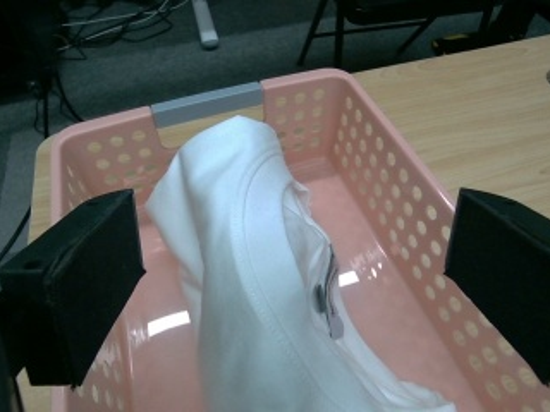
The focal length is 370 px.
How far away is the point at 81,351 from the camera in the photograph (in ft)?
0.234

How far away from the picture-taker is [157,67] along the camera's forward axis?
1478 millimetres

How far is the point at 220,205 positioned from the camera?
184 mm

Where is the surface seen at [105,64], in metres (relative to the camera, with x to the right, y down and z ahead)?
(-0.690, -0.578, 1.494)

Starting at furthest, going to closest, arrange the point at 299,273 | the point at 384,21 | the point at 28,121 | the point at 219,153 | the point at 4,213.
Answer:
the point at 28,121, the point at 4,213, the point at 384,21, the point at 219,153, the point at 299,273

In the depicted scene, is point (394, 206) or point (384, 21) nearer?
point (394, 206)

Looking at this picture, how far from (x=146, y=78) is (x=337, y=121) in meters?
1.337

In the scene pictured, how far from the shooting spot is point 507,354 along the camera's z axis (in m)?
0.188

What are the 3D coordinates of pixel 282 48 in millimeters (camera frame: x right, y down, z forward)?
(31, -655, 1551)

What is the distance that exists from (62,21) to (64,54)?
0.999 feet

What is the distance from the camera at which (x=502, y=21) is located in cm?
126.2

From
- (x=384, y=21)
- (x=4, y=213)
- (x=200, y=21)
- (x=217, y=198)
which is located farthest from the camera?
(x=200, y=21)

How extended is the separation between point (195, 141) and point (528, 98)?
0.359 metres

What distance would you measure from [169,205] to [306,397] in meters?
0.137

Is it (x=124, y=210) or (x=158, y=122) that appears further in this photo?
(x=158, y=122)

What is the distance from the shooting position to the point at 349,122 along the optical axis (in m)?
0.281

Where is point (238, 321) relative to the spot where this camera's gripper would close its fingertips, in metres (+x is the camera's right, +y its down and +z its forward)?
(-0.022, 0.046, 0.041)

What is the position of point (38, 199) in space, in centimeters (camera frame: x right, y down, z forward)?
(-20.0, -0.5, 30.9)

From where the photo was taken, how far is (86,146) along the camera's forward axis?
9.68 inches

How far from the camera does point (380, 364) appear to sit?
22.5cm

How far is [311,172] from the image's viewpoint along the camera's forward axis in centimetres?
32.2

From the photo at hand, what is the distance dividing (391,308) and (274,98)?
16.8cm

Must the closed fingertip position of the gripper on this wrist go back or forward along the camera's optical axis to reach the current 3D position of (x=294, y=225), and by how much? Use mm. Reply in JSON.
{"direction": "forward", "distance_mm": 82}

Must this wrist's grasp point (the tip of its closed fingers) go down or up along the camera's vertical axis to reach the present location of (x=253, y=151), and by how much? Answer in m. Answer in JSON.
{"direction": "up", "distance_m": 0.033}

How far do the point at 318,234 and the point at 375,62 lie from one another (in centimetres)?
137.5

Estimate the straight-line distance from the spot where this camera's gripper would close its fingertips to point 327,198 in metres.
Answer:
0.199

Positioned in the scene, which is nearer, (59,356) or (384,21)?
(59,356)
